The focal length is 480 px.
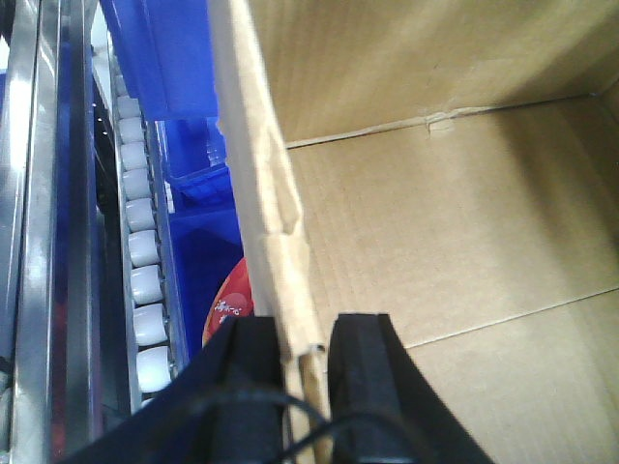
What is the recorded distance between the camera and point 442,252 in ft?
1.025

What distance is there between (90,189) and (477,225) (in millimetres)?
343

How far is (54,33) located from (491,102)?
47.1 cm

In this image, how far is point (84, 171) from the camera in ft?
1.504

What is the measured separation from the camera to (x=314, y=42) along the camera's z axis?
0.797 ft

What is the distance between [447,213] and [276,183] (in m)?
0.240

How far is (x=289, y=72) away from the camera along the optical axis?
261 millimetres

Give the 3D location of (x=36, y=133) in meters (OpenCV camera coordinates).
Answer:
(-0.249, -0.074, 0.456)

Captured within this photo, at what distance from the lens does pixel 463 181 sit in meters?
0.336

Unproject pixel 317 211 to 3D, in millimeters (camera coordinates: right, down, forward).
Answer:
(14, 0, 321)

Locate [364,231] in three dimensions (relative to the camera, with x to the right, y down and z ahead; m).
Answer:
(0.044, 0.013, 0.312)

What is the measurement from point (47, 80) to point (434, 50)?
407 millimetres

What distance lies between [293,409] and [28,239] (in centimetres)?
38.8

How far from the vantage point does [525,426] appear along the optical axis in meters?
0.285

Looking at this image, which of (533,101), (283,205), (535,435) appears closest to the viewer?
(283,205)

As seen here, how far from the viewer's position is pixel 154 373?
0.381 m

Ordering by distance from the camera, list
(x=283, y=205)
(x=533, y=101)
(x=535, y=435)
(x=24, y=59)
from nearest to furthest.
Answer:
(x=283, y=205) → (x=535, y=435) → (x=533, y=101) → (x=24, y=59)

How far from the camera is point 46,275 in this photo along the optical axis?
0.390 meters

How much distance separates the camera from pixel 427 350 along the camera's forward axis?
292 millimetres

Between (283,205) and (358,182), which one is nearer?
(283,205)

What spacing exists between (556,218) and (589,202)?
0.033m

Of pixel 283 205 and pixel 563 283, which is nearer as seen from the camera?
pixel 283 205

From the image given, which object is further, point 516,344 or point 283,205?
point 516,344
